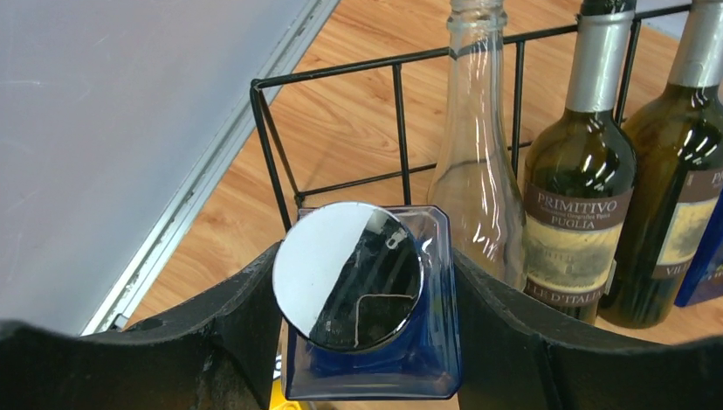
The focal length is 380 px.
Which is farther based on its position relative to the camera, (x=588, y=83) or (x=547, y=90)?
(x=547, y=90)

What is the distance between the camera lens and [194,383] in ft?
0.208

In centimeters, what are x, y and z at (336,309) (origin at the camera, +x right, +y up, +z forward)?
(-0.7, -2.8, 10.2)

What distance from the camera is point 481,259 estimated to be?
25.2 cm

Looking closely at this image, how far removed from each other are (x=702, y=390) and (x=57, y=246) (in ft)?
1.338

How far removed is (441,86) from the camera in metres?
0.461

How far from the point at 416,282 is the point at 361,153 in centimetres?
33.7

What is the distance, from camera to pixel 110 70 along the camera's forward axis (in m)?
0.291

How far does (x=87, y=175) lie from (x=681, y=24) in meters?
0.737

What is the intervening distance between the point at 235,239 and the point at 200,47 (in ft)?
0.637

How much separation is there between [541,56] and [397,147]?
0.237 m

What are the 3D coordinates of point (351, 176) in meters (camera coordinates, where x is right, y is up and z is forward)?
(-0.011, 0.032, 0.421)

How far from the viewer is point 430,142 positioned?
439mm

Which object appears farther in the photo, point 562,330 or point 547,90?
point 547,90

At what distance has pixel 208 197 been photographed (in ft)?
1.332

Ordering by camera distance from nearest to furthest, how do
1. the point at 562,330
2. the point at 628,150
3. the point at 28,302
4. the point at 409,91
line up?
the point at 562,330
the point at 628,150
the point at 28,302
the point at 409,91

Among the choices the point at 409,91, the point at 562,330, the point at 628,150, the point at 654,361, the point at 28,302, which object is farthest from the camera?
the point at 409,91

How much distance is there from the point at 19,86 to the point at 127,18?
0.088 metres

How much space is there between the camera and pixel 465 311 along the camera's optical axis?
110 mm

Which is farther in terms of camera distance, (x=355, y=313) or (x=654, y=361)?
(x=355, y=313)

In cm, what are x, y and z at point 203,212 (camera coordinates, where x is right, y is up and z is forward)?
(-16.6, -0.8, 40.0)

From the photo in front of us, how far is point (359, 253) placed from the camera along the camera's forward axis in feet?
0.346

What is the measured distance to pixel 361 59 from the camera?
46.5 centimetres
